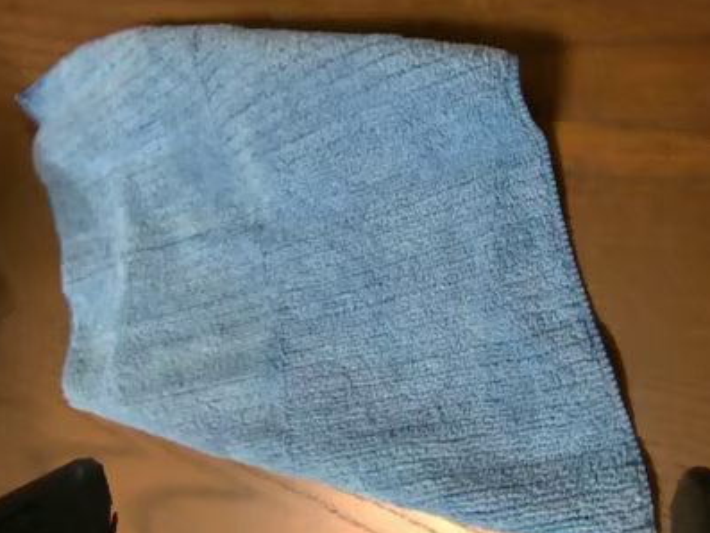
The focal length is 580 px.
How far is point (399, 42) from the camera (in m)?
0.224
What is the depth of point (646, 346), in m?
0.213
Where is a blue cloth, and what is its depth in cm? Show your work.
Pixel: (333, 321)
Opposite edges: (329, 483), (354, 36)
Size in the image = sqrt((354 - 329)^2 + (483 - 36)^2) = 448 px
Physical size ≈ 19.9 cm
Depth = focal length * physical size / size in the image = 580 * 19.9 / 448 = 25.8 cm
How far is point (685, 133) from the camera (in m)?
0.202
